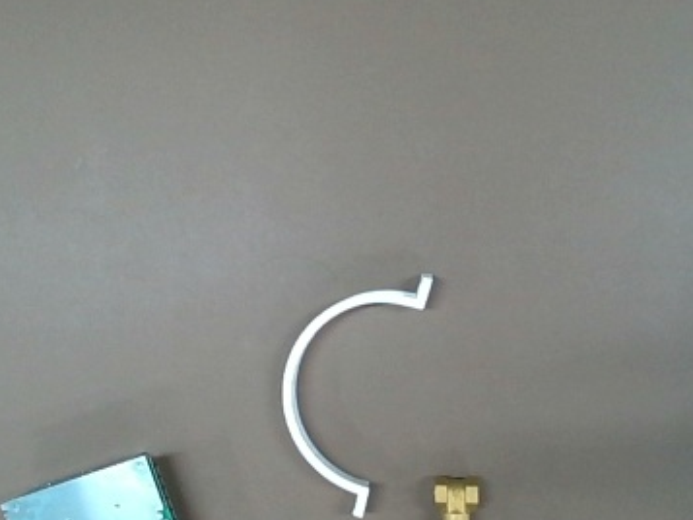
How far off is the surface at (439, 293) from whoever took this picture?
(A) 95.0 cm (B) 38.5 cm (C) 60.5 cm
(C) 60.5 cm

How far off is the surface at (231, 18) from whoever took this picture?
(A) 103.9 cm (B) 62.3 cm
(B) 62.3 cm

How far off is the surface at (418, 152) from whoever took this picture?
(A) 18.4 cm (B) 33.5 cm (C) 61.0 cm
(C) 61.0 cm

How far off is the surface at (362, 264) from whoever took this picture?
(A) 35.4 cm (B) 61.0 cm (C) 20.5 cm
(B) 61.0 cm

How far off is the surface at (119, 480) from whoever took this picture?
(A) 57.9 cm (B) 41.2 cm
(A) 57.9 cm

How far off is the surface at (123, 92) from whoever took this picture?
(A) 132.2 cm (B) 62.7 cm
(B) 62.7 cm

